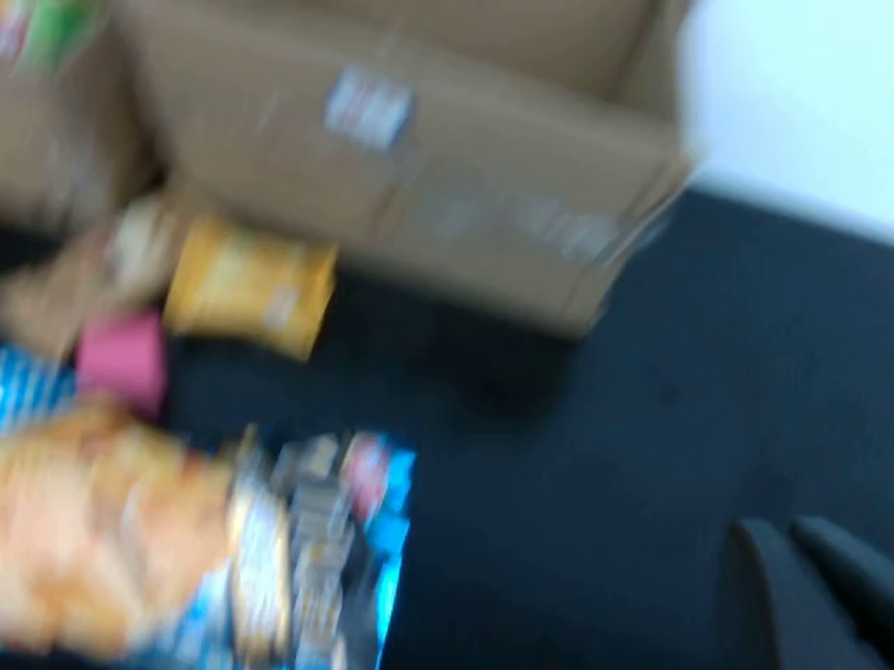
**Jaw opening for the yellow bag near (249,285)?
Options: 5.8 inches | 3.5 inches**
3.5 inches

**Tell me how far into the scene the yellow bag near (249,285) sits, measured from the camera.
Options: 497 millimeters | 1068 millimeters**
497 millimeters

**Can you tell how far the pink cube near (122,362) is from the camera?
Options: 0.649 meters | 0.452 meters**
0.452 meters

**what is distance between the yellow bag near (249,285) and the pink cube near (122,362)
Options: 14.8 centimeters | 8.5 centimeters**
8.5 centimeters

